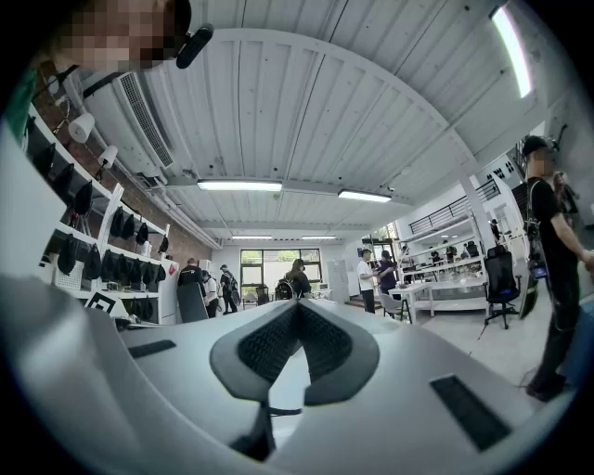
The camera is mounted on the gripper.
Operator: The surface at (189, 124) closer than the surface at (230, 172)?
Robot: Yep
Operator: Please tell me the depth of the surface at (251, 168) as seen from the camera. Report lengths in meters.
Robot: Somewhere near 2.11 meters.
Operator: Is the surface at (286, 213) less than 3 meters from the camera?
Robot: Nope
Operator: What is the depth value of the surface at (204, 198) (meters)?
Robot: The surface at (204, 198) sits about 2.74 meters away.
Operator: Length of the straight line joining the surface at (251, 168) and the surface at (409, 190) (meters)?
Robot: About 3.52 meters apart.
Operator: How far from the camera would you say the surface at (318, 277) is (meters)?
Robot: 5.50 meters from the camera.
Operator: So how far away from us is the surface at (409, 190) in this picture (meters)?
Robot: I'd say 2.83 meters.
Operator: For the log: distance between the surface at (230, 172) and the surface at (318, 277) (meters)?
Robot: 4.80 meters or so.
